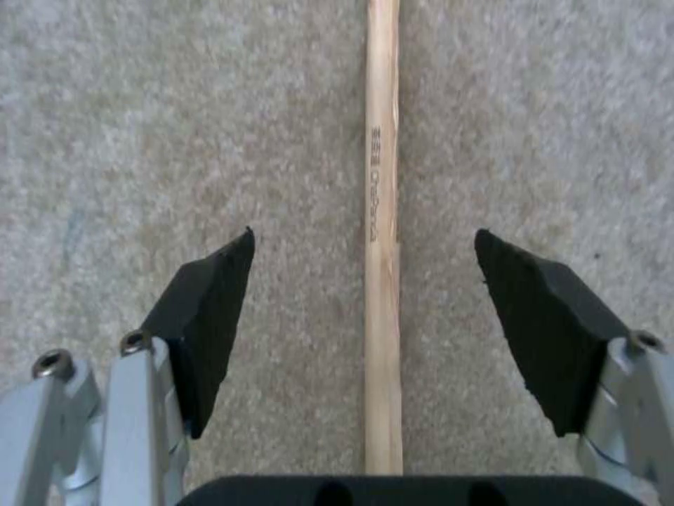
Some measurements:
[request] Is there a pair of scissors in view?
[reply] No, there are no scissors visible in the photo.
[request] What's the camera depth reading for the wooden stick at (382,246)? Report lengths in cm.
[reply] 14.0 centimetres.
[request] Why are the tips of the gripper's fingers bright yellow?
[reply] The tips of the gripper's fingers are not bright yellow; they are black.
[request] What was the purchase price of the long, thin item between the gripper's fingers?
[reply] The price of that item cannot be determined from the photo.
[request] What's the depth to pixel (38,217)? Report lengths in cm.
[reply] 19.3 centimetres.
